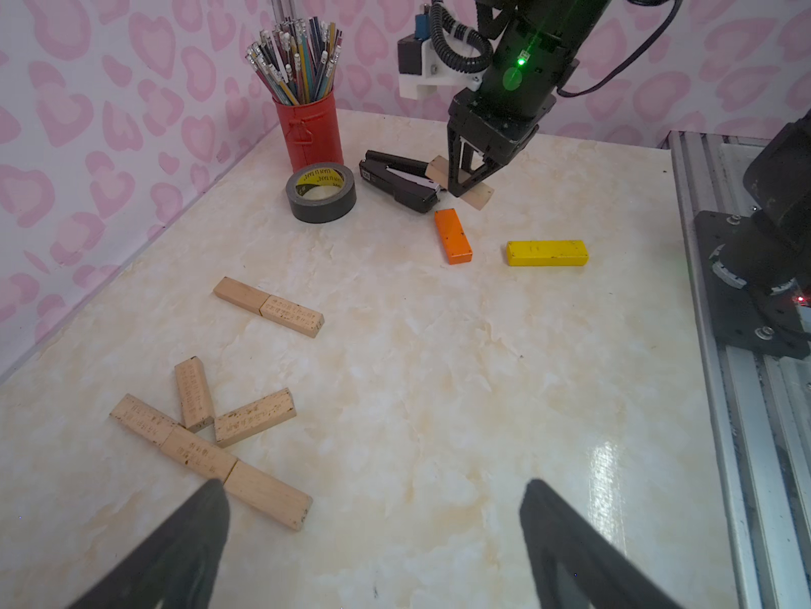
* **fingertip-to-yellow painted block lateral offset (inches; positive means right):** 8
* **lens-to-yellow painted block distance (inches):** 16
